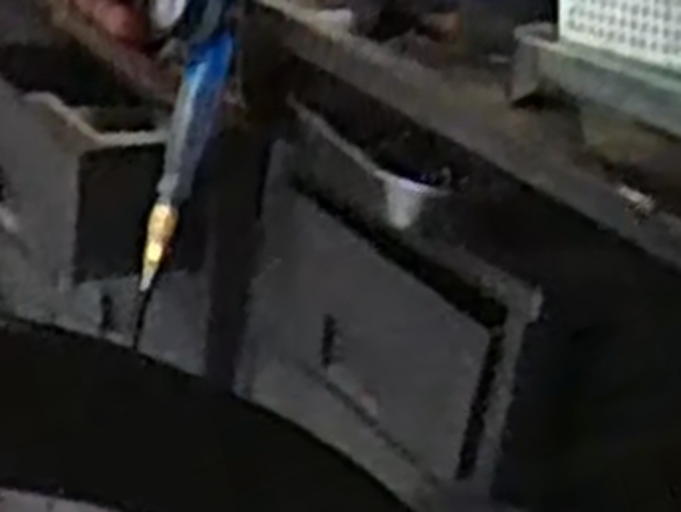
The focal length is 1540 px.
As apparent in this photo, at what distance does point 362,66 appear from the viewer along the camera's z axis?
1275 mm

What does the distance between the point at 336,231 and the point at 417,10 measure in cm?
18.8

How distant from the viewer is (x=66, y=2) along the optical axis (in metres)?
1.621

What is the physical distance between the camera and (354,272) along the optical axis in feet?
4.100

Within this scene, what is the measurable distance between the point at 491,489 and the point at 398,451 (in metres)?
0.127

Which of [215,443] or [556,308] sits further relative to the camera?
[215,443]

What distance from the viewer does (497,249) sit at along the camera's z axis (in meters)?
1.105

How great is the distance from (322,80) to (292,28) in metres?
0.123

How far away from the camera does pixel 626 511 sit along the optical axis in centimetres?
102.2

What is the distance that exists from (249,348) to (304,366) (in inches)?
2.89

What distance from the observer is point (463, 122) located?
3.843 ft

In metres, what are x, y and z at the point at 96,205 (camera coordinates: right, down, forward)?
(-0.208, -0.043, 1.337)

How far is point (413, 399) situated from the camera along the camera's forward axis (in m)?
1.218

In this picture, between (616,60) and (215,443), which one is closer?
(616,60)

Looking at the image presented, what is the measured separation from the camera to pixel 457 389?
1.167 metres

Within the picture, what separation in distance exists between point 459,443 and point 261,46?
372mm

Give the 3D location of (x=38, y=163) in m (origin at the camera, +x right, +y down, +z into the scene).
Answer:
(-0.271, -0.082, 1.413)

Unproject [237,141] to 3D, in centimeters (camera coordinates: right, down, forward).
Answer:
(-8.8, -9.7, 133.6)

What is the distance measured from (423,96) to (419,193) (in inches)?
4.99

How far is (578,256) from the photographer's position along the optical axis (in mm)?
1029
